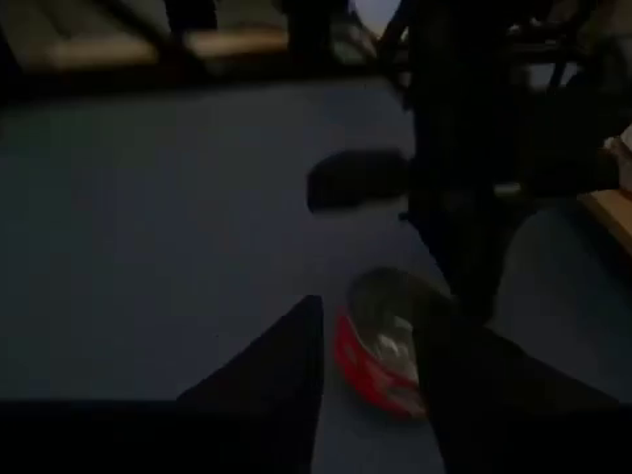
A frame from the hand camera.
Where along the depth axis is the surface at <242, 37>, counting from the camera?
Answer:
0.629m from the camera.
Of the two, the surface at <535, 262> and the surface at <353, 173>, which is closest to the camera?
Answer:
The surface at <353, 173> is in front.
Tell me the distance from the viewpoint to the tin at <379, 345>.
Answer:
The tin at <379, 345> sits about 0.226m away.
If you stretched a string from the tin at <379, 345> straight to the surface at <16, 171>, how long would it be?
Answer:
Approximately 0.411m.
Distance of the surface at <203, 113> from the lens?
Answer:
Roughly 0.510m.
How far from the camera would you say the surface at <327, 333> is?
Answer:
I'd estimate 0.294m.
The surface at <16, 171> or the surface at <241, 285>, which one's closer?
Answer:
The closer one is the surface at <241, 285>.
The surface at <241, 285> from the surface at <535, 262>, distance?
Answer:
~0.232m
